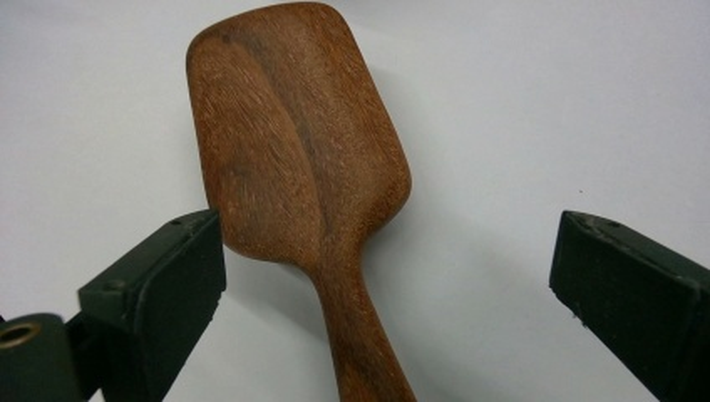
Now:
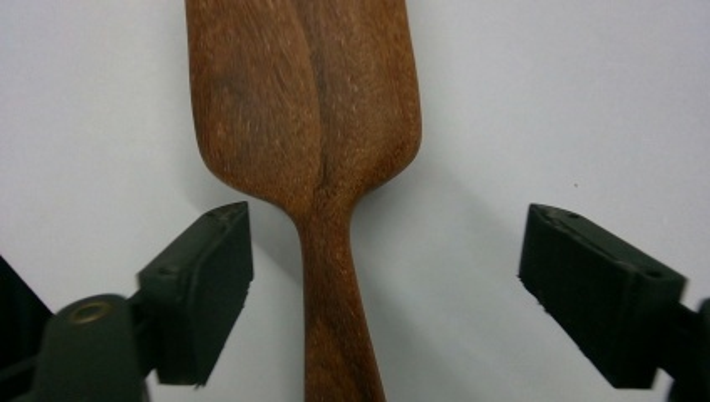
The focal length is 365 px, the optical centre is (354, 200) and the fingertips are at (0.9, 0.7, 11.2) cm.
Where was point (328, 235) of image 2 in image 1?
[341, 279]
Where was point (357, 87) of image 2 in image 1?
[341, 146]
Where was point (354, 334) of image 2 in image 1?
[386, 375]
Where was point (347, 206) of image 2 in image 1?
[354, 249]
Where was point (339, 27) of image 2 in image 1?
[316, 104]
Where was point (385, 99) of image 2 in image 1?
[368, 150]
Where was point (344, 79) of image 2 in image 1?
[328, 142]
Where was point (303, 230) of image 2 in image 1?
[317, 279]
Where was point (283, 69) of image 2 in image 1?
[276, 146]
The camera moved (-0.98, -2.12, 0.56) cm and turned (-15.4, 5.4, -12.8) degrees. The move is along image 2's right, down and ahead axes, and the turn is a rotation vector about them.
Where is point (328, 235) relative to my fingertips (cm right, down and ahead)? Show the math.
In image 1: (341, 279)
Lens distortion: small
With the camera's turn undone = (341, 279) rotated by (15.4, -5.4, 12.8) degrees = (301, 172)
Disparity in y = 172 − 235 = -63 px
Pixels from centre = 172 − 200 = -28 px
Depth = (focal length × move down − pixels from centre × move ahead) / disparity = (365 × (-2.12) − (-28) × 0.56) / (-63) = (-773.8 − (-15.68)) / (-63) = -758.12 / (-63) = 12.0 cm
Right of the camera = (x − centre x) × depth / focal length = (328 − 354) × 12.0 / 365 = -0.9 cm
Down from the camera = (y − centre y) × depth / focal length = (235 − 200) × 12.0 / 365 = 1.2 cm
Offset = (right, down, depth) − fingertips = (-0.9, 1.2, 12.0) − (0.9, 0.7, 11.2) = (-1.8, 0.5, 0.8) cm
Would the fingertips close on that exact spot? maybe
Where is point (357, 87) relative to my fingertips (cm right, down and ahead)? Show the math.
In image 1: (341, 146)
Lens distortion: small
With the camera's turn undone = (341, 146) rotated by (15.4, -5.4, 12.8) degrees = (329, 33)
Disparity in y = 33 − 87 = -54 px
Pixels from centre = 33 − 200 = -167 px
Depth = (focal length × move down − pixels from centre × move ahead) / disparity = (365 × (-2.12) − (-167) × 0.56) / (-54) = (-773.8 − (-93.52)) / (-54) = -680.28 / (-54) = 12.6 cm
Right of the camera = (x − centre x) × depth / focal length = (357 − 354) × 12.6 / 365 = 0.1 cm
Down from the camera = (y − centre y) × depth / focal length = (87 − 200) × 12.6 / 365 = -3.9 cm
Offset = (right, down, depth) − fingertips = (0.1, -3.9, 12.6) − (0.9, 0.7, 11.2) = (-0.8, -4.6, 1.4) cm
Would the fingertips close on that exact spot? no
